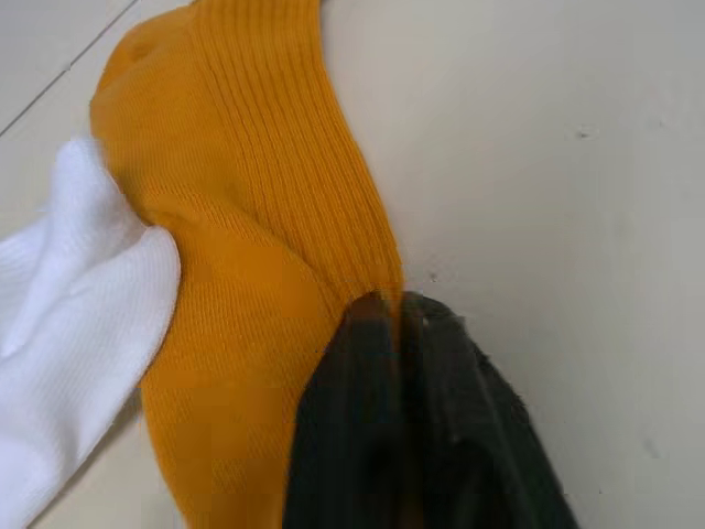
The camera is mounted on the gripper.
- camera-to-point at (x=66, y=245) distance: 0.105m
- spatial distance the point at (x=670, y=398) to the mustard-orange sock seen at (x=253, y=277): 0.087m
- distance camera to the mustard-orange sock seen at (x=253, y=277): 0.101m
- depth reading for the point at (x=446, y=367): 0.068m
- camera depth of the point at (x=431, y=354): 0.071m
